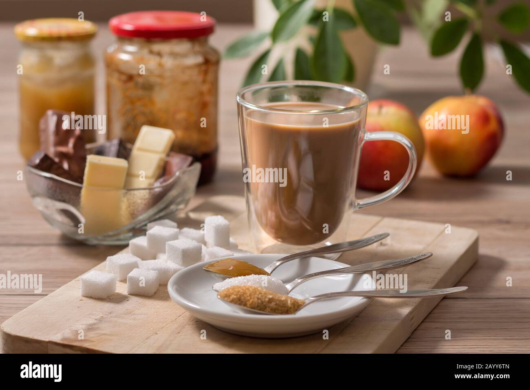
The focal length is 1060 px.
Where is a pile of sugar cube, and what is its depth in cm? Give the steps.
Location: (160, 257)
Edge pixels: (81, 289), (229, 229)
Size in pixels = √((229 - 81)² + (289 - 229)²) = 160 px
Physical size ≈ 9.9 cm
Depth = focal length · physical size / size in pixels = 1060 · 9.9 / 160 = 65.6 cm
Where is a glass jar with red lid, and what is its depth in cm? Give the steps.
Location: (164, 80)
Edge pixels: (140, 12), (201, 181)
Size in pixels = √((201 - 140)² + (181 - 12)²) = 180 px
Physical size ≈ 14.1 cm
Depth = focal length · physical size / size in pixels = 1060 · 14.1 / 180 = 83.0 cm
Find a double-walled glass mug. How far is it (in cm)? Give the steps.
Location: (305, 162)
Edge pixels: (299, 251), (312, 82)
Size in pixels = √((312 - 299)² + (251 - 82)²) = 169 px
Physical size ≈ 10.9 cm
Depth = focal length · physical size / size in pixels = 1060 · 10.9 / 169 = 68.4 cm
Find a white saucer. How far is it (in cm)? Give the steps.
Location: (272, 326)
Edge pixels: (172, 298), (369, 298)
Size in pixels = 369 - 172 = 197 px
Physical size ≈ 11.0 cm
Depth = focal length · physical size / size in pixels = 1060 · 11.0 / 197 = 59.2 cm
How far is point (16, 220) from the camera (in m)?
0.780
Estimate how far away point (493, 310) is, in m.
0.640
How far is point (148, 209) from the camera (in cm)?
72.3
